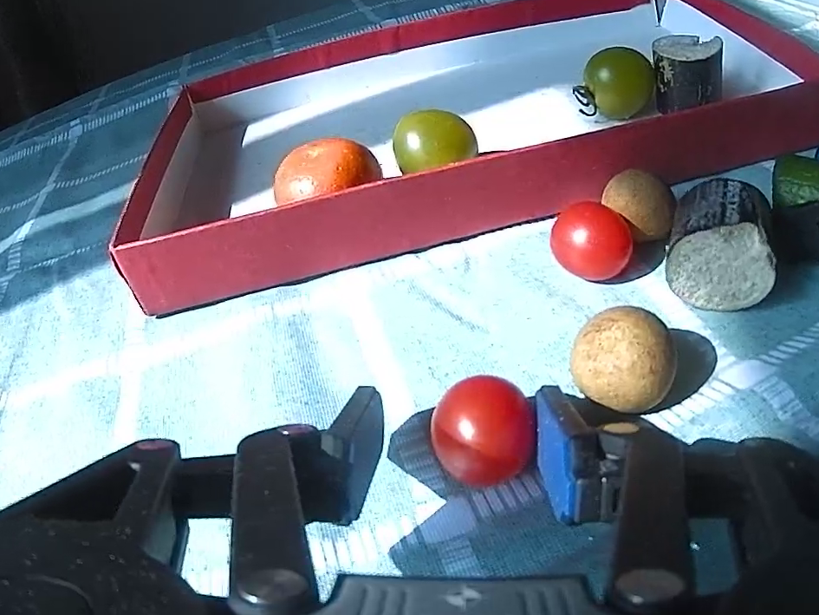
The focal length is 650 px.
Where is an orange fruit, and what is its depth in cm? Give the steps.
Location: (327, 169)
Opposite edges: (272, 183), (372, 152)
Span in the image = sqrt((372 - 272)**2 + (183 - 152)**2) = 105 px
True span ~ 4.1 cm
Depth = focal length * true span / span in the image = 650 * 4.1 / 105 = 25.4 cm
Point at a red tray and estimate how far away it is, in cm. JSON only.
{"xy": [342, 237], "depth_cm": 23.2}
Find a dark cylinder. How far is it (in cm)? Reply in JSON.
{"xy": [689, 72], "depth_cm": 28.2}
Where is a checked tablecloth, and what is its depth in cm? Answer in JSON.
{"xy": [48, 354], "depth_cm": 22.5}
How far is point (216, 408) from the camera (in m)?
0.191
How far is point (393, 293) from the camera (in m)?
0.228
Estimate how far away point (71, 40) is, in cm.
109.5
